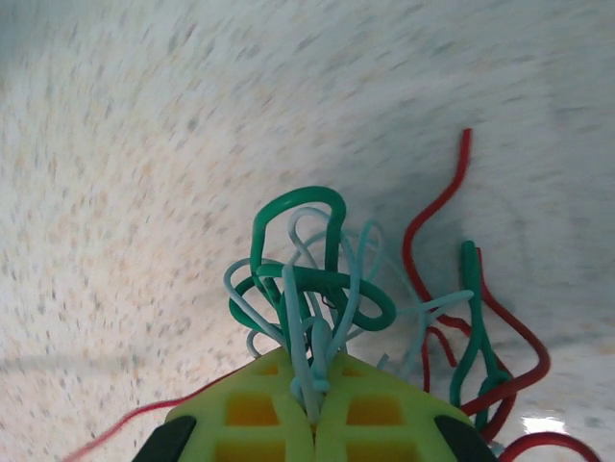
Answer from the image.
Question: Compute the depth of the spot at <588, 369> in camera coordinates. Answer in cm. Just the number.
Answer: 11.3

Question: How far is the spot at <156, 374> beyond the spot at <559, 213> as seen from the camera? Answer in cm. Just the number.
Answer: 4.2

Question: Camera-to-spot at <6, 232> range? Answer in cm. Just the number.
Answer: 17.1

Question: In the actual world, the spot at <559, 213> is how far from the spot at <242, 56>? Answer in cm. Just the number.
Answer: 11.7

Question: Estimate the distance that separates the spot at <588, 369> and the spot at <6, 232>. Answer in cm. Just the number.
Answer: 23.5

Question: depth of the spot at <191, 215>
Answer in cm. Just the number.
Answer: 14.5

